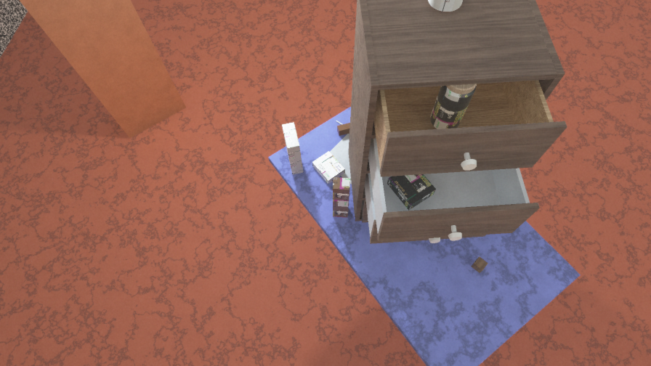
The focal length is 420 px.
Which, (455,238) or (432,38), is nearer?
(432,38)

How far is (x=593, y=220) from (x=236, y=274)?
1854mm

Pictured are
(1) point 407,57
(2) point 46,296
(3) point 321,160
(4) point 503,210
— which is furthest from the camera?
(2) point 46,296

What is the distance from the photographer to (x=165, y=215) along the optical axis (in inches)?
88.68

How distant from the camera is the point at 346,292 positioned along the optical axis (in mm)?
2054

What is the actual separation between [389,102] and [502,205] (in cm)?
31.6

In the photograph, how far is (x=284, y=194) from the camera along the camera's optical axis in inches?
90.31

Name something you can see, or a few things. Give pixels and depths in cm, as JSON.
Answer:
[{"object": "jar", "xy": [451, 105], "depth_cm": 79.8}, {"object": "box", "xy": [341, 197], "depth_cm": 119.7}]

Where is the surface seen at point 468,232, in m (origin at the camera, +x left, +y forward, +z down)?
(-0.315, 0.929, 0.109)

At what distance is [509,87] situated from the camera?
0.90m

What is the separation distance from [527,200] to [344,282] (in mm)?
1337

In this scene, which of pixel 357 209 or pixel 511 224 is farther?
pixel 357 209

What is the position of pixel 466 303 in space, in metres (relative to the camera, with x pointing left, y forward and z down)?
(-0.402, 1.210, 0.344)

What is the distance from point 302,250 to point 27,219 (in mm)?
1481

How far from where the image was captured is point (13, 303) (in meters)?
2.06

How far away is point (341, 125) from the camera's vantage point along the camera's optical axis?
1.45 m

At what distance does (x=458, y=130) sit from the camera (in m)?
0.71

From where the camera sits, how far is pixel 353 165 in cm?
125.1
